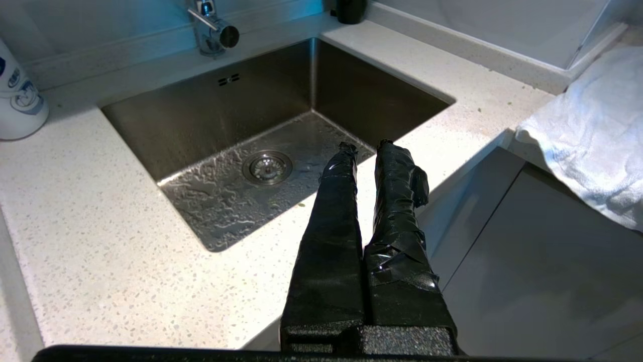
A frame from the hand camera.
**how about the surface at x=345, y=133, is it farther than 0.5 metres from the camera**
yes

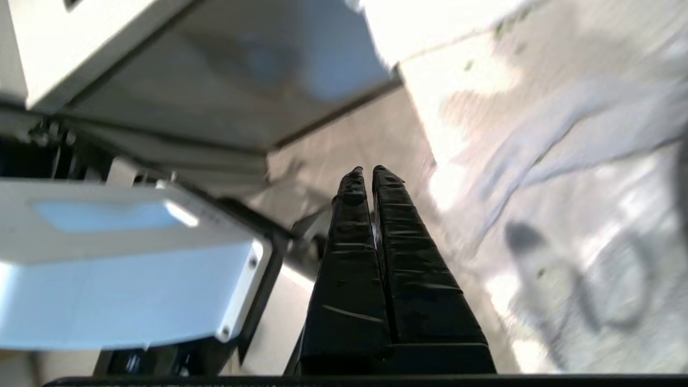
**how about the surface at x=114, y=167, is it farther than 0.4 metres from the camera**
yes

